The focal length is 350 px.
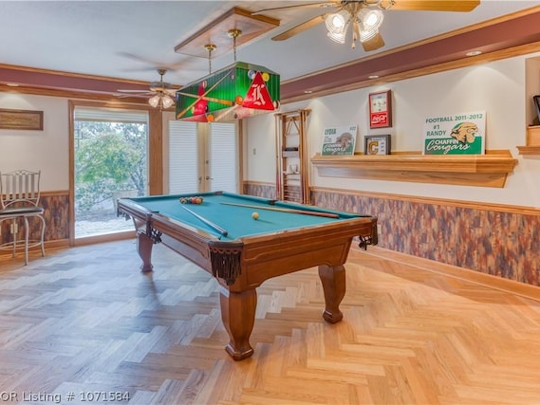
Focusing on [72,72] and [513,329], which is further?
[72,72]

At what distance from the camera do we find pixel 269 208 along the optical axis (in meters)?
3.32

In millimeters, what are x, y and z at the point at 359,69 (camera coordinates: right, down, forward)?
(1078, -1608, 4224)

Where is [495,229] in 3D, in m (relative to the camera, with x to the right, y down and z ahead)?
(2.24, 0.26, 3.48)

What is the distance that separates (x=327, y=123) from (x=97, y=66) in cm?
321

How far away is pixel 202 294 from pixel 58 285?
5.07ft

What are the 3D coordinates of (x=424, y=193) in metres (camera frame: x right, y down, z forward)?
(1.80, -0.11, 4.09)

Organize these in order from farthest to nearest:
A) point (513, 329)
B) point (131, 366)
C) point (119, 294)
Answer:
point (119, 294)
point (513, 329)
point (131, 366)

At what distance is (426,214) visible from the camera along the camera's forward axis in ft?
13.4

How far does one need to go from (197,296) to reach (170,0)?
2513 millimetres

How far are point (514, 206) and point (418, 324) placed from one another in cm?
159

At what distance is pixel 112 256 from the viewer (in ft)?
15.2

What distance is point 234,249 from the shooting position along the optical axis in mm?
2001

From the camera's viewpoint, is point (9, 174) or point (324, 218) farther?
point (9, 174)

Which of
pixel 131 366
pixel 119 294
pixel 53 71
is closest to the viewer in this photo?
pixel 131 366

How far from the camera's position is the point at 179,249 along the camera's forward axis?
2938 millimetres

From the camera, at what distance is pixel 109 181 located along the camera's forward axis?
5.60m

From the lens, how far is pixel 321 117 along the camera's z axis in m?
5.31

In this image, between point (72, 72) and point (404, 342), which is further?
point (72, 72)

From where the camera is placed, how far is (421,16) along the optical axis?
2914 mm

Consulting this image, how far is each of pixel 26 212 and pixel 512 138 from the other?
5.51 meters

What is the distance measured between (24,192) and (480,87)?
5709 millimetres

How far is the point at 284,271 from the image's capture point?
7.88 feet
